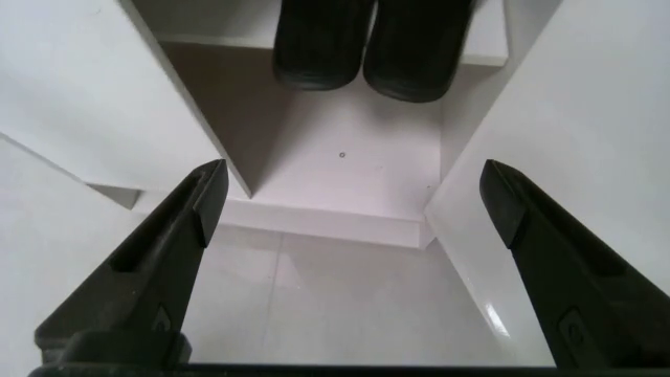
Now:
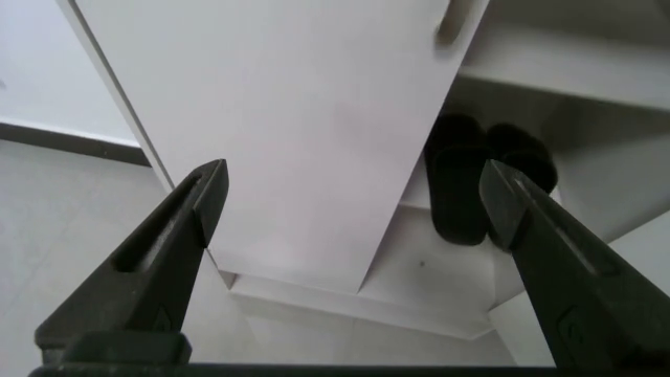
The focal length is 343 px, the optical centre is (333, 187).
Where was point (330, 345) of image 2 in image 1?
[248, 265]
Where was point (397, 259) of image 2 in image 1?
[308, 151]
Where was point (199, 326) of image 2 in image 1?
[100, 251]
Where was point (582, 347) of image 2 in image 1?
on the gripper
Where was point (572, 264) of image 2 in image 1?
on the gripper
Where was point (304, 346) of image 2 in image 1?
[217, 267]
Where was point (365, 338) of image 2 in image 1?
[291, 256]
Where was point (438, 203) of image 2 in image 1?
[277, 26]
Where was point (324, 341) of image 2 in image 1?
[240, 262]
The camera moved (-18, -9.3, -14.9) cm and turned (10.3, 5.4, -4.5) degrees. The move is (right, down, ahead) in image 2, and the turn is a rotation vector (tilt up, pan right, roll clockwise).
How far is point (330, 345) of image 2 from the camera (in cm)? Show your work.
Match in image 1: (248, 265)
Lens distortion: small
Without the rotation = (248, 265) rotated by (-10.3, -5.4, 4.5) degrees = (197, 328)
Disparity in x = 197 - 330 = -133 px
Pixels from centre = 197 - 333 = -136 px
Depth = (focal length * move right - pixels from centre * move ahead) / disparity = (343 * (-18) - (-136) * (-14.9)) / (-133) = (-6174 - 2026.4) / (-133) = -8200.4 / (-133) = 61.7 cm
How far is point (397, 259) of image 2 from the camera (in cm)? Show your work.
Match in image 1: (308, 151)
Lens distortion: small
Without the rotation = (308, 151) rotated by (-10.3, -5.4, 4.5) degrees = (276, 210)
Disparity in x = 276 - 397 = -121 px
Pixels from centre = 276 - 333 = -57 px
Depth = (focal length * move right - pixels from centre * move ahead) / disparity = (343 * (-18) - (-57) * (-14.9)) / (-121) = (-6174 - 849.3) / (-121) = -7023.3 / (-121) = 58.0 cm
